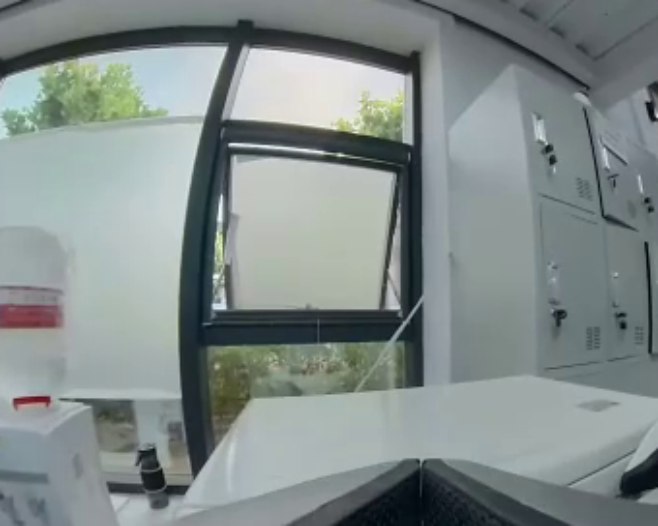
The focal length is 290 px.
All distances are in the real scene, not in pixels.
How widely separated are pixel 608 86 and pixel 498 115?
1.582 meters

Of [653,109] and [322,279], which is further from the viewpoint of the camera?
[653,109]

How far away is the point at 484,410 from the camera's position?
0.225 meters

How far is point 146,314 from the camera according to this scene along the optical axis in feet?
3.698

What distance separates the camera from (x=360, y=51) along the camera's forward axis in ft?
4.961

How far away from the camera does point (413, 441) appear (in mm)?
171

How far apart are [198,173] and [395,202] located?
87.3 centimetres

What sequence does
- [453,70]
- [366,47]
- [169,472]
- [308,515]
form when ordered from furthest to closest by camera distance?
[366,47] > [453,70] > [169,472] > [308,515]

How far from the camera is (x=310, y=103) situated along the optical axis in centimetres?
143.4

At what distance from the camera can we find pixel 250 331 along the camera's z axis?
114.0 centimetres

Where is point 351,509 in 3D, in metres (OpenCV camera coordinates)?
(0.002, 0.065, 0.062)

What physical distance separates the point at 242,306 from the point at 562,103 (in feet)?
4.716

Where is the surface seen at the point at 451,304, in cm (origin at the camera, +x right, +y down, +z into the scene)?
(43.1, 14.1, 96.7)

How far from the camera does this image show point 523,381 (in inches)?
12.77

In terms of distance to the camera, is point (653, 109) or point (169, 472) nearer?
point (169, 472)

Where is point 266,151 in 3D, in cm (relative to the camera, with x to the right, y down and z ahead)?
(-29.4, -50.4, 136.6)

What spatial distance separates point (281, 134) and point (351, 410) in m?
1.293

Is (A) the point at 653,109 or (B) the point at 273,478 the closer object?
(B) the point at 273,478

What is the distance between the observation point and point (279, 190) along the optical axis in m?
1.390

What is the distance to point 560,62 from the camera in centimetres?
133.2

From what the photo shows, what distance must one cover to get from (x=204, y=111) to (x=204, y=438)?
4.501 ft

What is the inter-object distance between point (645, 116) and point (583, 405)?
313.5cm

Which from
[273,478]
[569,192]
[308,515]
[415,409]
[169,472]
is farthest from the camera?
[169,472]
